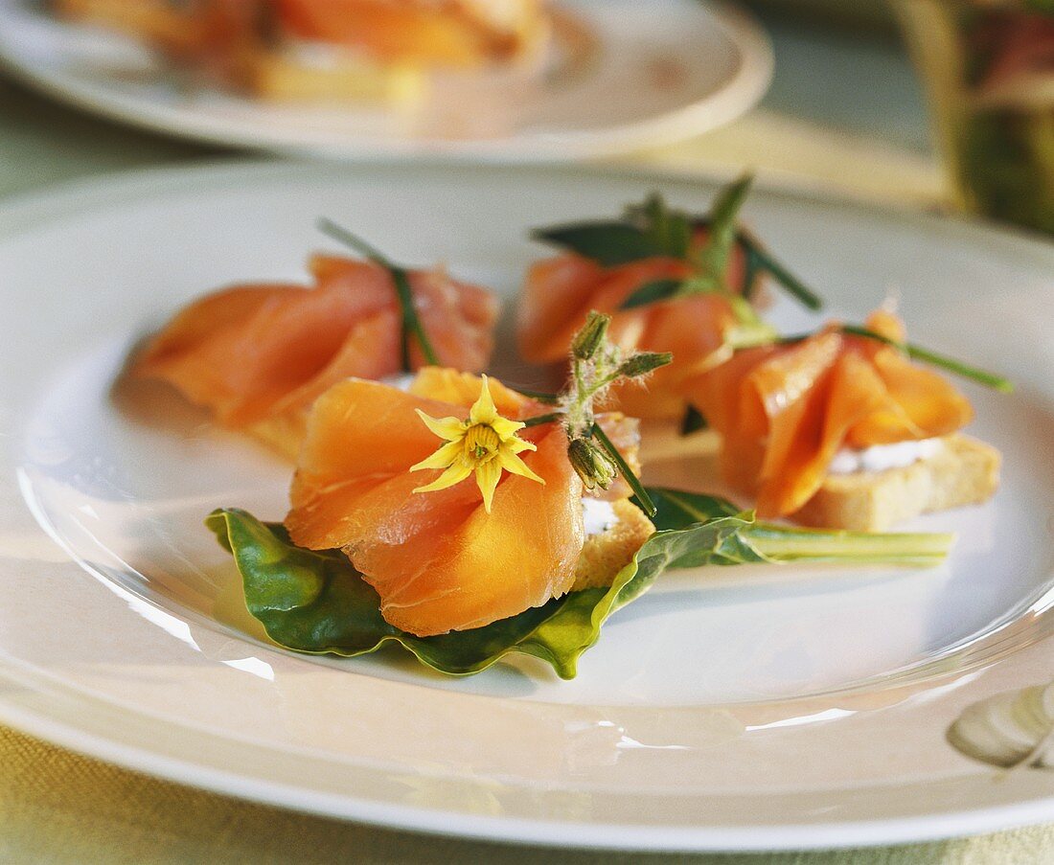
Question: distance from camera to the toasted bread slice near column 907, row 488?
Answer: Approximately 41.2cm.

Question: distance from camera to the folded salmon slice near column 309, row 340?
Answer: Approximately 44.2cm.

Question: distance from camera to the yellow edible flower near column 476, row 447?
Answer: Approximately 34.1cm.

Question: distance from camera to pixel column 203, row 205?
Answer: Approximately 50.8cm.

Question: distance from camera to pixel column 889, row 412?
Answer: Approximately 41.0cm.

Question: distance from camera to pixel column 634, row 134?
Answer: Approximately 58.8cm.

